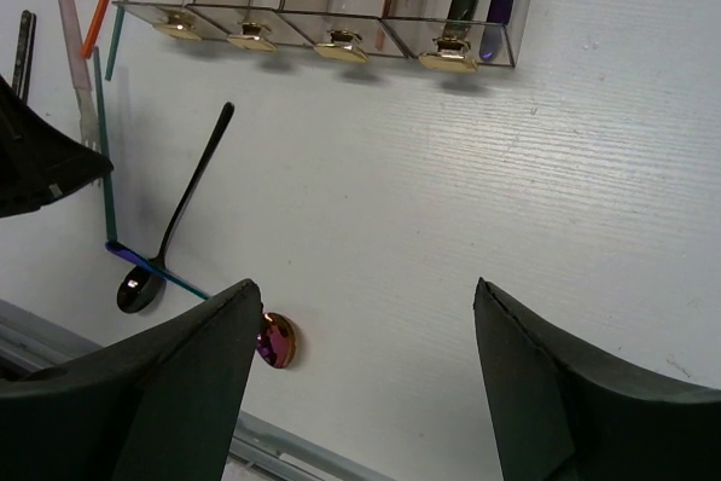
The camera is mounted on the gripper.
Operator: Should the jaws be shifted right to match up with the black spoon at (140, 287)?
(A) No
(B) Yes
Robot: (A)
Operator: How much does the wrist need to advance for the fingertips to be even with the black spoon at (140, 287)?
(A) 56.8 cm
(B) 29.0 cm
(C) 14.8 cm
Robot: (C)
